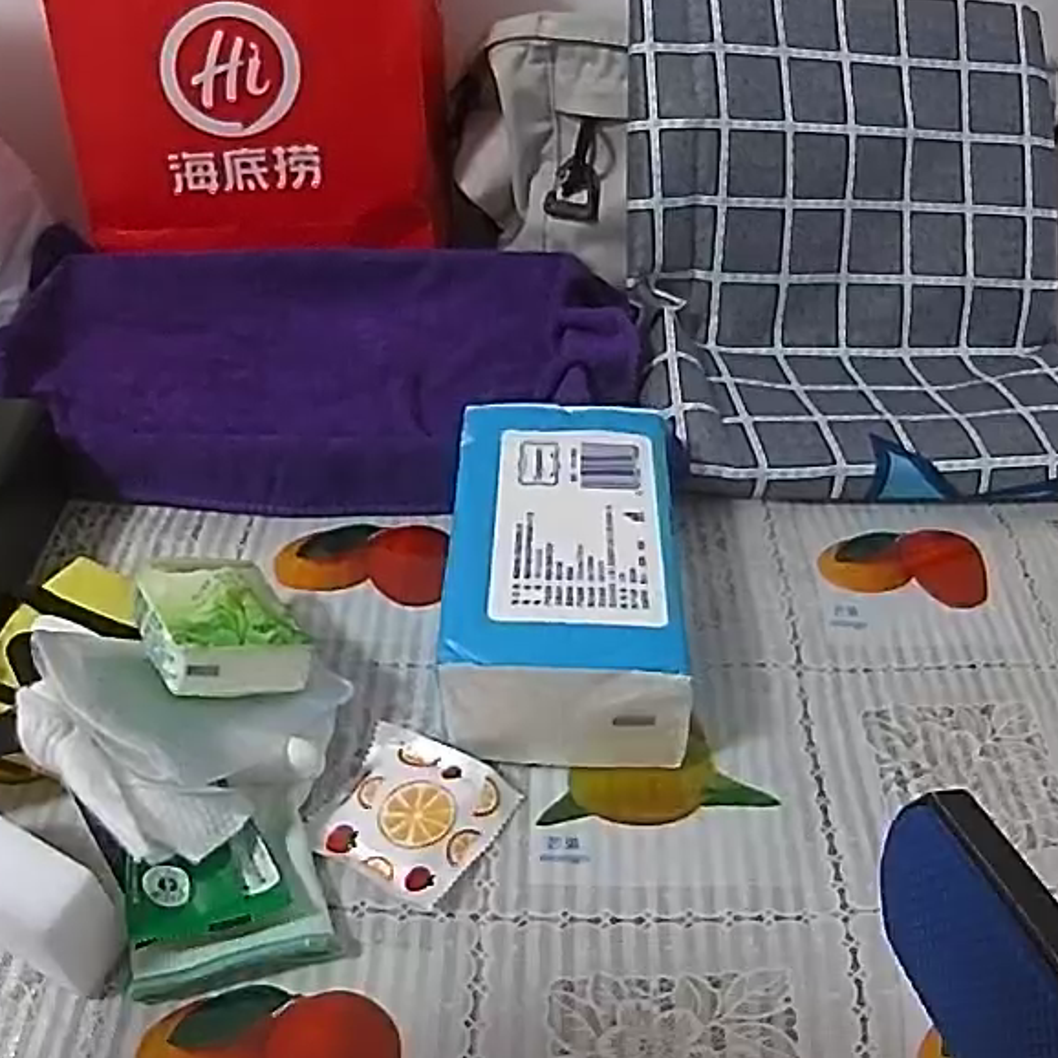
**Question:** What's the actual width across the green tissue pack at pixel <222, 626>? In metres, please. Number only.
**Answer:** 0.061

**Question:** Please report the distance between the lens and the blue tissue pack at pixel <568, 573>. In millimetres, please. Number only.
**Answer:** 412

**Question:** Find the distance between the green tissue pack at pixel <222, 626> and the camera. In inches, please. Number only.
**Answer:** 16.0

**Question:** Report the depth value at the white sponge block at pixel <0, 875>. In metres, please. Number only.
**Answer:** 0.326

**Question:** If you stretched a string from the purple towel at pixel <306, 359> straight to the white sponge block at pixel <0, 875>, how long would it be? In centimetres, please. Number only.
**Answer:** 38.6

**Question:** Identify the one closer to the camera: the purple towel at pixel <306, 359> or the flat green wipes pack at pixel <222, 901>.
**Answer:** flat green wipes pack

